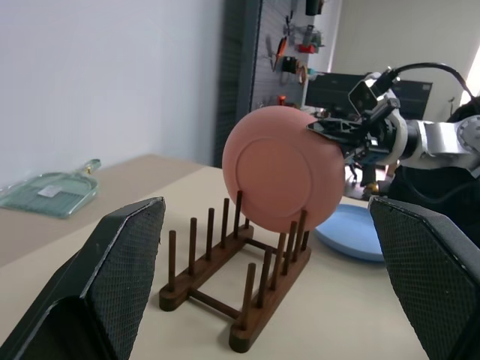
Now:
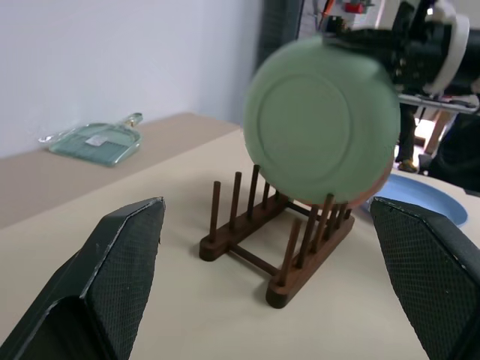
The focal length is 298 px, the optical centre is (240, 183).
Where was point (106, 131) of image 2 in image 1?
[61, 181]
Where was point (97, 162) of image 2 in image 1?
[50, 214]
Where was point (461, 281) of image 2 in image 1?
on the gripper
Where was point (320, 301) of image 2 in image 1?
[282, 340]
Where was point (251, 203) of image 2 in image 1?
[210, 244]
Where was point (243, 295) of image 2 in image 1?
[206, 342]
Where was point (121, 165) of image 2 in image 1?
[76, 215]
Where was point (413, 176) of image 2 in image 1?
[366, 202]
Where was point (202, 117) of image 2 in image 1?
[162, 158]
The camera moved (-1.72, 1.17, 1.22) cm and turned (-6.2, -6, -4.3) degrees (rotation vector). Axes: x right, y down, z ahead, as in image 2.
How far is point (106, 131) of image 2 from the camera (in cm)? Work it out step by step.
In image 1: (61, 181)
Lens distortion: small
With the camera's turn undone = (61, 181) rotated by (6.2, 6, 4.3) degrees = (102, 138)
Parallax in y = 138 - 131 = 7 px, too small to triangulate
Depth: about 60.7 cm
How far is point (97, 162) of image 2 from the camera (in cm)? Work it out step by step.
In image 1: (50, 214)
Lens distortion: small
With the camera's turn undone = (50, 214) rotated by (6.2, 6, 4.3) degrees = (91, 168)
Parallax in x = 91 - 97 = -6 px, too small to triangulate
Depth: about 52.9 cm
